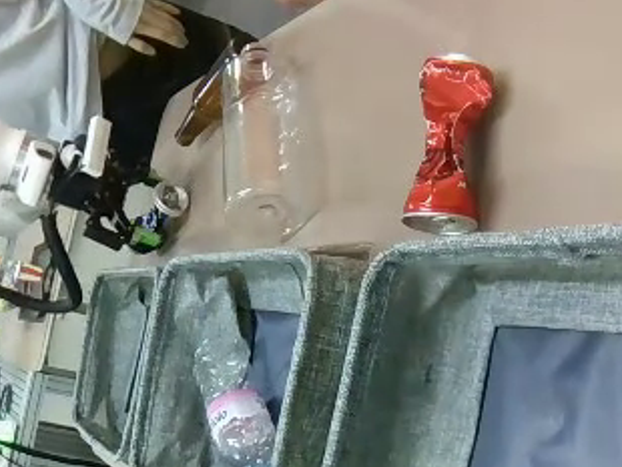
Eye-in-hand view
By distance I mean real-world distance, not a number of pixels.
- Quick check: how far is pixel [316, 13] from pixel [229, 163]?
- Approximately 206 mm.
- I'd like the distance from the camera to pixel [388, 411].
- Approximately 443 mm.
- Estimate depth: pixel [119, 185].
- Approximately 945 mm.
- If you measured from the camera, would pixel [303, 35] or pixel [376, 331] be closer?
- Pixel [376, 331].
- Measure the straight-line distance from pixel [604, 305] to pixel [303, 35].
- Approximately 537 mm.
